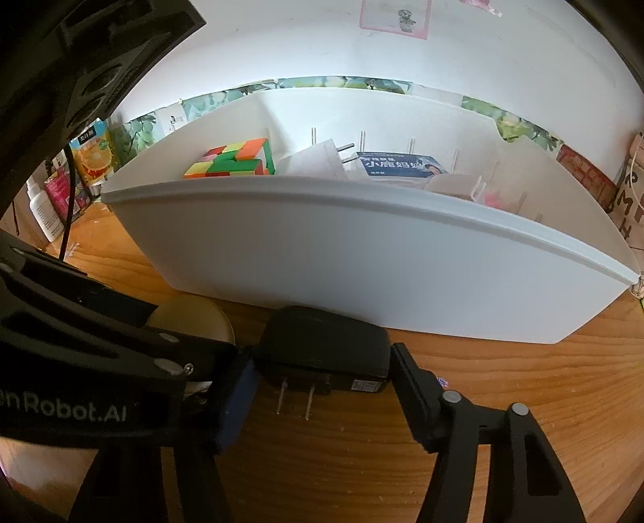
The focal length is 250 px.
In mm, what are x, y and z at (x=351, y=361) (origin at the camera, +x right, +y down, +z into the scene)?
(11, 32, 99)

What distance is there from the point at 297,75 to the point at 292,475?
13.99 inches

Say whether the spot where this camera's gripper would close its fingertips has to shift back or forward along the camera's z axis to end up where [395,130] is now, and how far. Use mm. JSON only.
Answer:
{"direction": "forward", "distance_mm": 112}

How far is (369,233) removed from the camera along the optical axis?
0.079 m

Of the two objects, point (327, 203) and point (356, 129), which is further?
point (356, 129)

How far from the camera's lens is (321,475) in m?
0.089

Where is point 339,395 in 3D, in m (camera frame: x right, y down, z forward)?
(0.006, 0.055, 0.114)

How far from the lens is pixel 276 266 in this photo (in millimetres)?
104

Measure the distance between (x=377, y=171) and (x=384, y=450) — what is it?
0.617 feet

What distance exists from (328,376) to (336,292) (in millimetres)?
37

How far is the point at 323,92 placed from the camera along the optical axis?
0.221 meters

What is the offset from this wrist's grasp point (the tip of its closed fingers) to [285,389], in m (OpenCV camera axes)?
(-0.021, 0.016, -0.015)

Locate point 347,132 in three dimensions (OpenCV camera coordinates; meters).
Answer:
(0.026, -0.181, 0.256)

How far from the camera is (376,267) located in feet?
0.304

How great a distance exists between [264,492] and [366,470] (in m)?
0.048

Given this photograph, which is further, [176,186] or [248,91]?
[248,91]

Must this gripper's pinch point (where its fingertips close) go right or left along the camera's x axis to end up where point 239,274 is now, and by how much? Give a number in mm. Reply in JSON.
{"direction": "left", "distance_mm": 43}

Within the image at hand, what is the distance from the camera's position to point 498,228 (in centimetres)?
6.3

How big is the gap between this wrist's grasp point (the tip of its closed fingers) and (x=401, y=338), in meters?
0.041

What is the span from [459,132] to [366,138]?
0.113 metres

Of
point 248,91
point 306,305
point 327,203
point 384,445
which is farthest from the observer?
point 248,91

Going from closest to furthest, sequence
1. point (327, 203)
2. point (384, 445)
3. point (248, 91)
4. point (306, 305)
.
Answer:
point (327, 203) → point (384, 445) → point (306, 305) → point (248, 91)

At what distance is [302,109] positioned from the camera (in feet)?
0.791

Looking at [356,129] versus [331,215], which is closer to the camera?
[331,215]

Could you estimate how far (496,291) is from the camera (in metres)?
0.088

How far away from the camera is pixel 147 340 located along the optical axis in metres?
0.055

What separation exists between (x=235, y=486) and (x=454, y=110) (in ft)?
1.207
